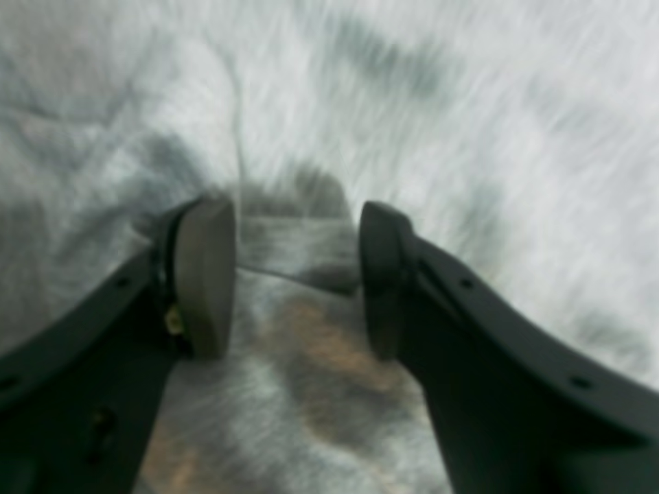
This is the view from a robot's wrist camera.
<question>Is the point at (255, 436) in excess of 16 centimeters from the lens?
[1] No [2] Yes</question>
<answer>[1]</answer>
<question>please estimate depth for the point at (454, 55)
[1] 12 centimeters [2] 26 centimeters [3] 54 centimeters</question>
<answer>[1]</answer>
<question>What's the z-distance of the point at (587, 97) from the camera?
[1] 12 centimeters [2] 7 centimeters [3] 2 centimeters [4] 4 centimeters</question>
<answer>[1]</answer>
<question>What's the z-distance of the point at (619, 111) from the camera?
[1] 33 centimeters [2] 20 centimeters [3] 13 centimeters [4] 55 centimeters</question>
<answer>[3]</answer>
<question>I need the actual distance from the point at (587, 97) to the point at (371, 108), not the on-screen one.
[1] 17 centimeters [2] 7 centimeters [3] 11 centimeters [4] 4 centimeters</question>
<answer>[2]</answer>
<question>dist the point at (255, 436) to the point at (97, 86)?
[1] 12 centimeters [2] 26 centimeters [3] 55 centimeters</question>
<answer>[1]</answer>
<question>How far from the point at (454, 55) is the point at (550, 289)?
[1] 8 centimeters [2] 5 centimeters</question>
<answer>[1]</answer>
<question>Depth to the point at (550, 289), please.
[1] 12 centimeters [2] 19 centimeters</question>
<answer>[1]</answer>
